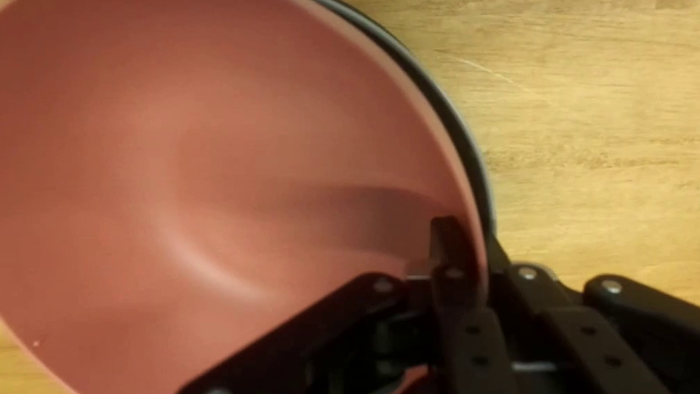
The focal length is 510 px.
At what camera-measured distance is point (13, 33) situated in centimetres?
14.2

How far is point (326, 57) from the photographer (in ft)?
0.51

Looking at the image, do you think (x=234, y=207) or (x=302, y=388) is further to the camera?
(x=234, y=207)

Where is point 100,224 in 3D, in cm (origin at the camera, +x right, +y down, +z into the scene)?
(-9.7, 1.1, 20.2)

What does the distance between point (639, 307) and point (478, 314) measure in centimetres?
3.9

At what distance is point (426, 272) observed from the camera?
0.14 meters

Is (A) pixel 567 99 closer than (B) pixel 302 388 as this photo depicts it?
No

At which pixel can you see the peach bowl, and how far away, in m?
(166, 140), 0.195 m

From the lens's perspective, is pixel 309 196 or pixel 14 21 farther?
pixel 309 196

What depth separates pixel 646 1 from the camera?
0.23 metres

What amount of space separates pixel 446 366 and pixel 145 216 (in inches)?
6.29

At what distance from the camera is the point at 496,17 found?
225 millimetres

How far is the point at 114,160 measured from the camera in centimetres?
19.5

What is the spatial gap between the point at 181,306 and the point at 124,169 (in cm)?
6.2

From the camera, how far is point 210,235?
0.714 feet

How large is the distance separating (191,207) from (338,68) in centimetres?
9.3

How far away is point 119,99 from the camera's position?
179 mm

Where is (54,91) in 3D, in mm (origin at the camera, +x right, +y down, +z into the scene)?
(-95, -34, 166)
